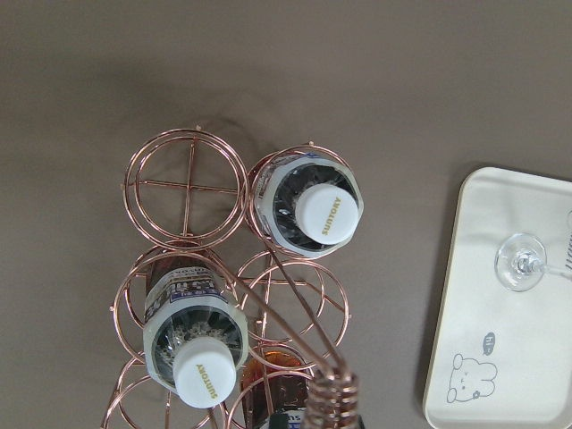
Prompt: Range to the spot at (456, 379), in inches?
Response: 19.0

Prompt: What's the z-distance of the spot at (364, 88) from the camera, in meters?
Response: 0.431

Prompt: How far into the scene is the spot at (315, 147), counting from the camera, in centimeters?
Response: 40.5

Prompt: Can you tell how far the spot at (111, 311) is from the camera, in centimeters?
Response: 39.4

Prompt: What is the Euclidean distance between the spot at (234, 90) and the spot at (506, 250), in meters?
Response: 0.354

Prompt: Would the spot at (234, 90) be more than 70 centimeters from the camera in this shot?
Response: nope

